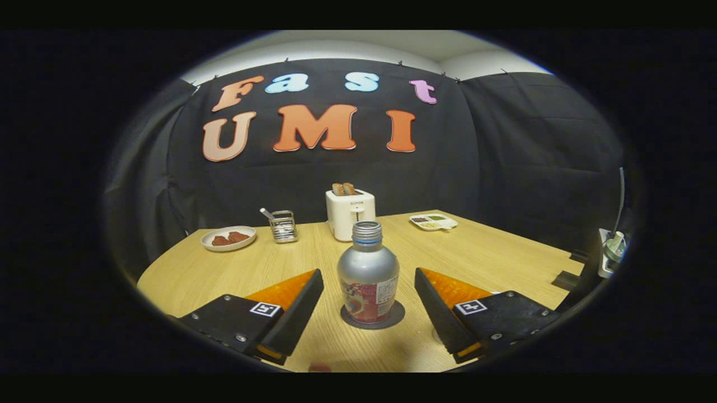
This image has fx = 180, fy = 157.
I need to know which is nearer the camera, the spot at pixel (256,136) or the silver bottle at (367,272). the silver bottle at (367,272)
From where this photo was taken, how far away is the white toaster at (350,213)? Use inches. about 19.0 in
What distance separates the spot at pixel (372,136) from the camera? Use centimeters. about 66.3 cm
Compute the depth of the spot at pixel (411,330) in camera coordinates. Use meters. about 0.187 m
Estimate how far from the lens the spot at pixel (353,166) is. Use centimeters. about 68.0 cm
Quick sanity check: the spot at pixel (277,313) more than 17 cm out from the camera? no
